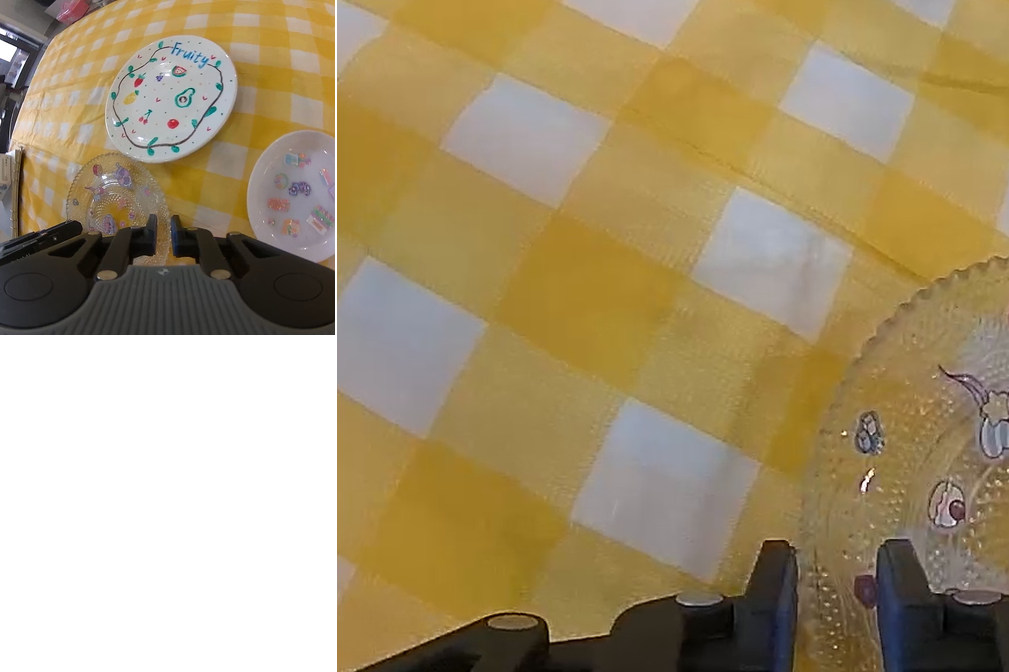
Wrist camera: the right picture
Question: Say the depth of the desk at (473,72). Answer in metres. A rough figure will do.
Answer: 0.20 metres

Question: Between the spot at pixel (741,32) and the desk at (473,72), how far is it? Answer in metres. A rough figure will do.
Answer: 0.07 metres

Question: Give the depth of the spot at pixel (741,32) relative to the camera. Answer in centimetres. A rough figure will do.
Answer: 21 centimetres

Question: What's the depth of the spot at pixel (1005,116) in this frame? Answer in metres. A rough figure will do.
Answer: 0.22 metres

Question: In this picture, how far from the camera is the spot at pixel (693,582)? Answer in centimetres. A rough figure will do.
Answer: 16 centimetres

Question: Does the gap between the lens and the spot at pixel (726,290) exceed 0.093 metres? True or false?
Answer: True

